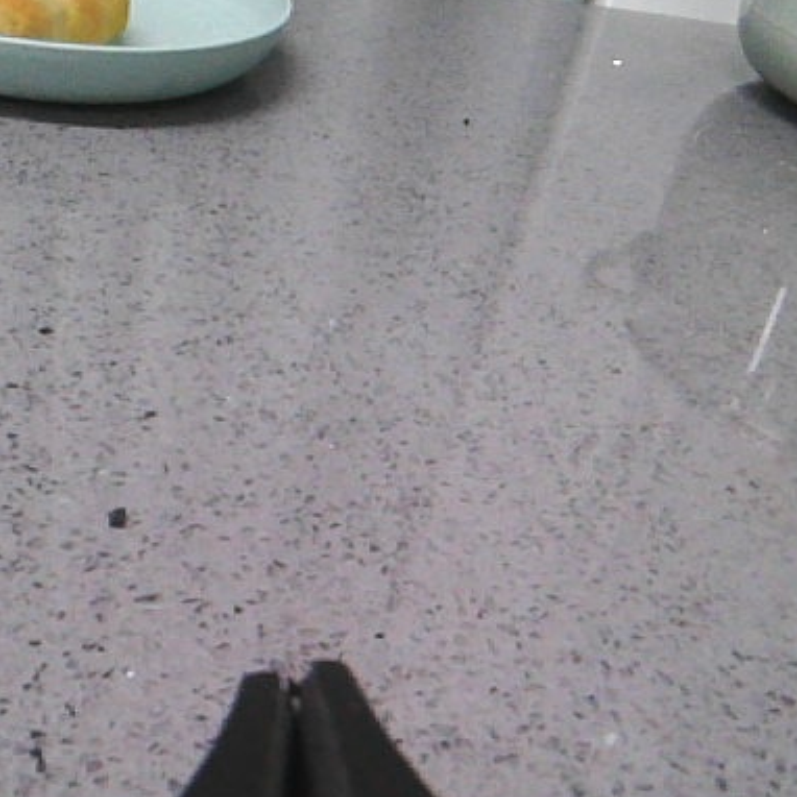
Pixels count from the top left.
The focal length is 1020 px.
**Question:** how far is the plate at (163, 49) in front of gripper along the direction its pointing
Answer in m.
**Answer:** 0.281

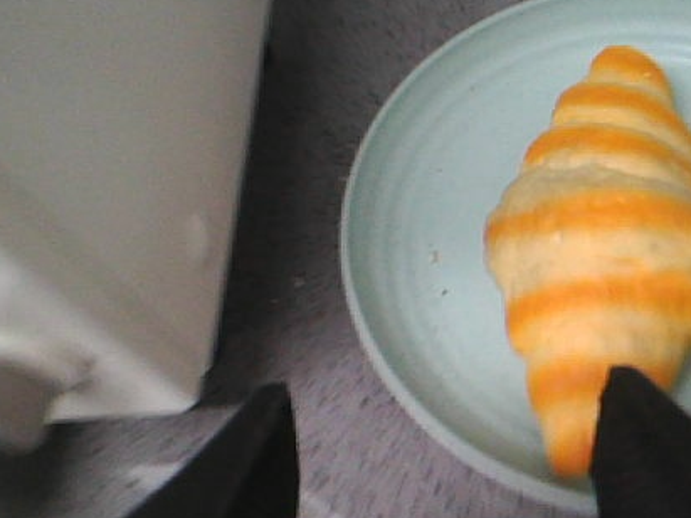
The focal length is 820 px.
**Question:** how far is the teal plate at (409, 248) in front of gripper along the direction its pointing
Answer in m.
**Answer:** 0.182

